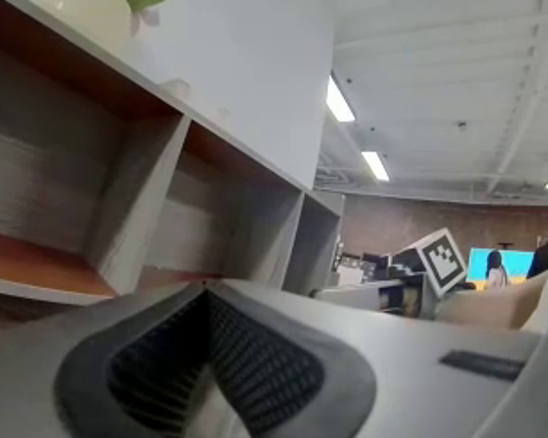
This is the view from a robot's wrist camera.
Q1. What distance is the spot at pixel (x=162, y=240) from the camera at, in m?
A1. Somewhere near 0.43 m.

Q2. What distance is the spot at pixel (x=357, y=220) from the camera at, in m?
A2. Somewhere near 4.74 m.

Q3. What distance is the spot at pixel (x=380, y=38) from the camera at, in m?
A3. Somewhere near 1.85 m.

Q4. What distance is the spot at pixel (x=52, y=258) from the camera at, in m?
A4. Somewhere near 0.24 m.

Q5. What distance is the spot at pixel (x=323, y=179) from the camera at, in m?
A5. Somewhere near 4.56 m.

Q6. What distance is the spot at pixel (x=111, y=252) from the camera at, in m?
A6. Somewhere near 0.27 m.

Q7. Let me know whether the spot at pixel (x=416, y=170) is farther from the camera than 8.9 m. Yes or no?
A7. No

